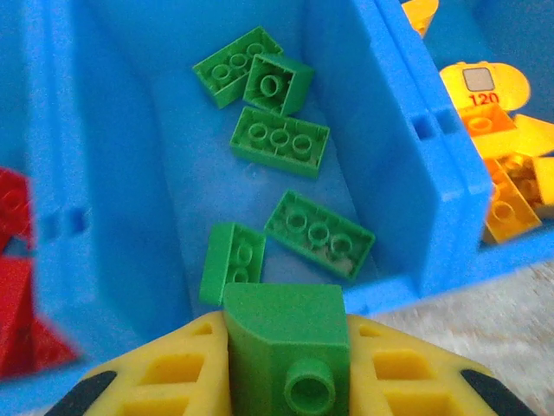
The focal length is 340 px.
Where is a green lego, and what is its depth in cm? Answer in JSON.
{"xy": [286, 325], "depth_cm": 7.0}
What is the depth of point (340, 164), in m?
0.246
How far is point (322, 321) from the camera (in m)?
0.071
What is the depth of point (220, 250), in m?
0.203
